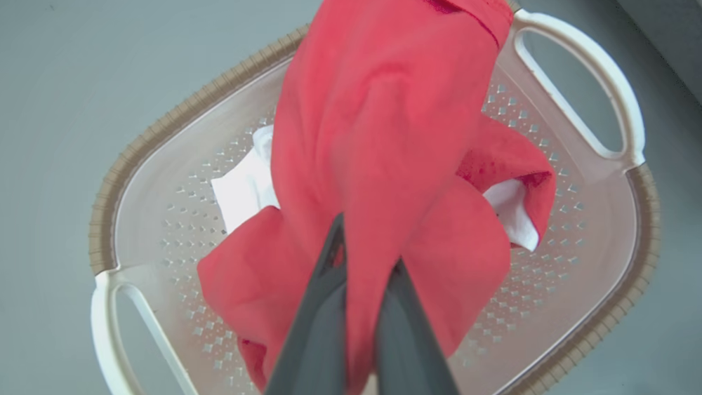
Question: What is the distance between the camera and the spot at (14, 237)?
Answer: about 36.6 cm

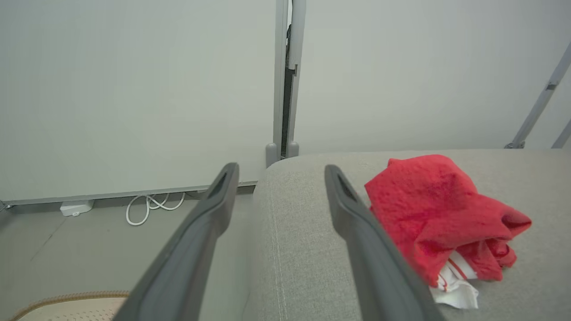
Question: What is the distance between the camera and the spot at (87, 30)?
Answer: about 50.0 cm

